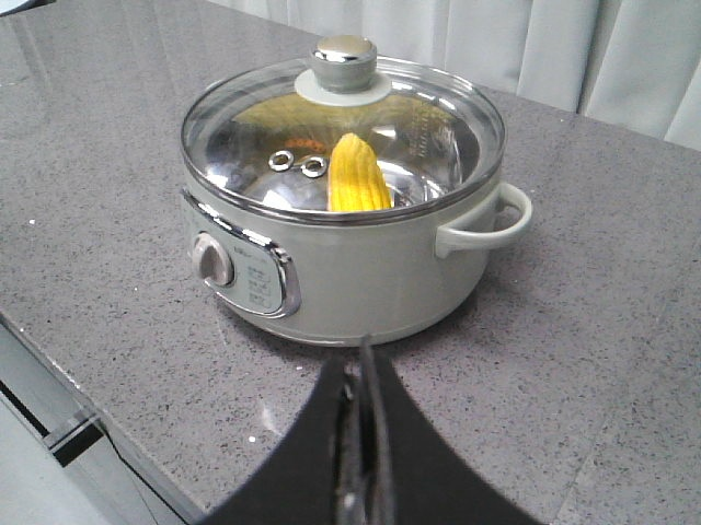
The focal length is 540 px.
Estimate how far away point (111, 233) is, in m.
0.53
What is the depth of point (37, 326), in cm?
43.9
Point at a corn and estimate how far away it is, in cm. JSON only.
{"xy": [358, 188], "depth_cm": 38.1}
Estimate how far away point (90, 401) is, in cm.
38.6
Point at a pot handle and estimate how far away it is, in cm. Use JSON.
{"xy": [451, 240], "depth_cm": 33.7}
